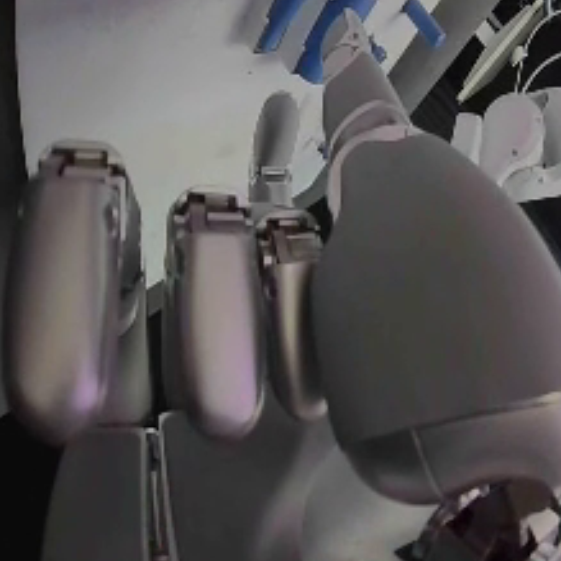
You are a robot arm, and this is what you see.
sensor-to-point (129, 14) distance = 99 millimetres
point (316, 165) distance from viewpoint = 422 millimetres
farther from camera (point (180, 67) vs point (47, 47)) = point (180, 67)
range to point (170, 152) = 183 millimetres
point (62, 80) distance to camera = 101 millimetres
